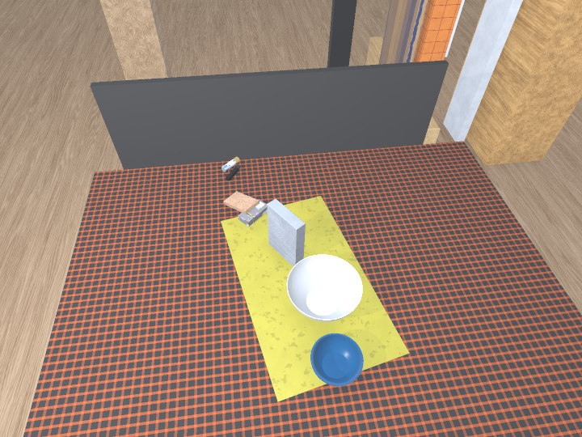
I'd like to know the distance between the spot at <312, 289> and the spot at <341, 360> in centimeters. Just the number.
14
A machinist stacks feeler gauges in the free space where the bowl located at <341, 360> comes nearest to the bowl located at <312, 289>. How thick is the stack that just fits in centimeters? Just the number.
2
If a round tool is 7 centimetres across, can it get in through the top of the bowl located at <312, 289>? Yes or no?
yes
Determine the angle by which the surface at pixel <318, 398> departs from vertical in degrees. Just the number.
90
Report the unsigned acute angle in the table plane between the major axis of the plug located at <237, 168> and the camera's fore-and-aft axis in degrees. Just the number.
27
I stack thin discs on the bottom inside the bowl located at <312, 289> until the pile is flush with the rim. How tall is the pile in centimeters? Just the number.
5
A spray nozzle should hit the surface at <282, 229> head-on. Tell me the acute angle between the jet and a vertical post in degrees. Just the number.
90
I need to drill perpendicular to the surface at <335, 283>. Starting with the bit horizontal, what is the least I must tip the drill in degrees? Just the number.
42
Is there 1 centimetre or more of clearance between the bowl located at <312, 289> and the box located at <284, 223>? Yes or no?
yes
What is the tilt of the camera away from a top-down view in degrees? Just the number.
41
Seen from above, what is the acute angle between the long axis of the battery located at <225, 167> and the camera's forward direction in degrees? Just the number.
39
